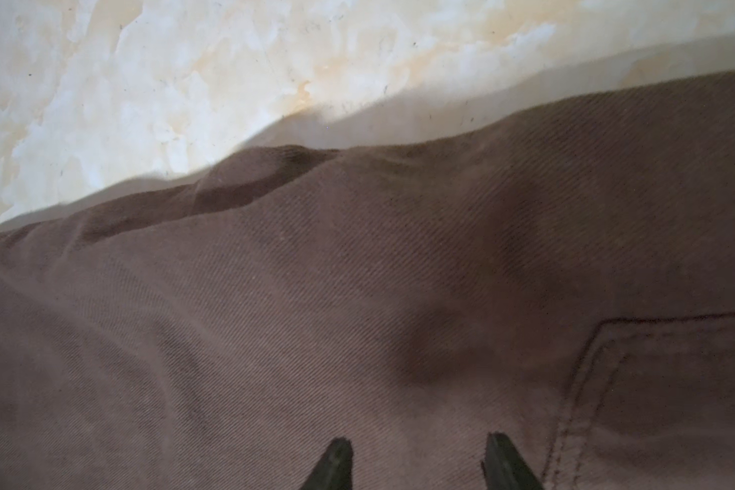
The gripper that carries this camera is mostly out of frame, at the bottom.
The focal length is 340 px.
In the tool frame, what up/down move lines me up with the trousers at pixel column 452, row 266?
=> up: 45 mm
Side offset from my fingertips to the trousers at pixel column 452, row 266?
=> right: 11 mm
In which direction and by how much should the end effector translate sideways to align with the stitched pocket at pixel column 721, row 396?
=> right: 89 mm
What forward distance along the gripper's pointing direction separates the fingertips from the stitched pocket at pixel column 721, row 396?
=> approx. 11 mm
